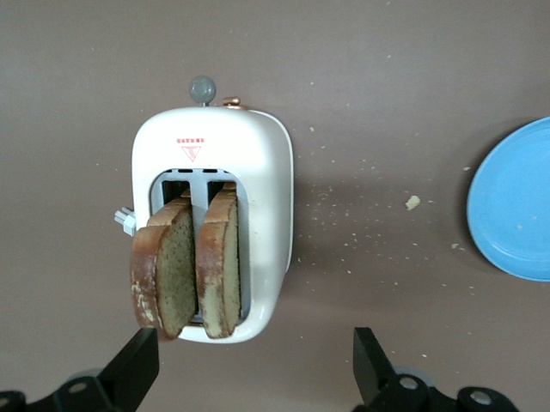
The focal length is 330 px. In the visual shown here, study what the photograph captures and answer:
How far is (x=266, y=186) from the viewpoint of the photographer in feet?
0.930

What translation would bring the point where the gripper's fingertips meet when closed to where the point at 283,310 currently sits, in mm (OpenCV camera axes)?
(18, 84, 318)

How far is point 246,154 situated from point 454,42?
0.946 feet

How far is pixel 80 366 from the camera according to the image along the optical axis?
554 mm

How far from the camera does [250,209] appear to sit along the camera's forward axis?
28.4cm

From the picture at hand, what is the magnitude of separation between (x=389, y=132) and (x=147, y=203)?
291 mm

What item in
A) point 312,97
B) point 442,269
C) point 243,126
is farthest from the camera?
point 442,269

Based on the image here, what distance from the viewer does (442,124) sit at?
15.67 inches

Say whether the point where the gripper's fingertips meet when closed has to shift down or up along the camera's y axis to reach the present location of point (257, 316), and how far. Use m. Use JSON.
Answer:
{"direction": "down", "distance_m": 0.037}

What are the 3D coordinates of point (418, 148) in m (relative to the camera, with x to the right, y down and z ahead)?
(0.172, -0.075, 0.408)

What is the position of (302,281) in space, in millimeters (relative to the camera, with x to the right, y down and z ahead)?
(35, 102, 468)

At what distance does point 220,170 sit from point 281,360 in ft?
1.133

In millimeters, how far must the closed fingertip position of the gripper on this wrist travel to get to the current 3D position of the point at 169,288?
122

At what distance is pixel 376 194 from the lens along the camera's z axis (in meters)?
0.427

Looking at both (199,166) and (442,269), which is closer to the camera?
(199,166)

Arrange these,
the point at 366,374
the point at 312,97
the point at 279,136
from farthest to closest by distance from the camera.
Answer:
1. the point at 312,97
2. the point at 279,136
3. the point at 366,374

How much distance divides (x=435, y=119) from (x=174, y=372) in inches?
20.97

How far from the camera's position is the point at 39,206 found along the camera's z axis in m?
0.492

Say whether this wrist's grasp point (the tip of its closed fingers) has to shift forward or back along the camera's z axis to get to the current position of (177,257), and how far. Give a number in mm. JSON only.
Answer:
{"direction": "forward", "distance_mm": 111}

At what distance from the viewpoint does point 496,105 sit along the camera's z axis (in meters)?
0.386

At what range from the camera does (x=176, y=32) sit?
41.1 centimetres

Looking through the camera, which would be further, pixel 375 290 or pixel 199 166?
pixel 375 290

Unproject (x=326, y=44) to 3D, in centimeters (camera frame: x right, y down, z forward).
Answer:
(5.8, -19.7, 39.4)

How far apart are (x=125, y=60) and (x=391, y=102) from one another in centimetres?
34.1

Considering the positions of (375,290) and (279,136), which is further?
(375,290)

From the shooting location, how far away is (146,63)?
42.4 cm

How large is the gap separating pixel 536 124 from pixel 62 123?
593 millimetres
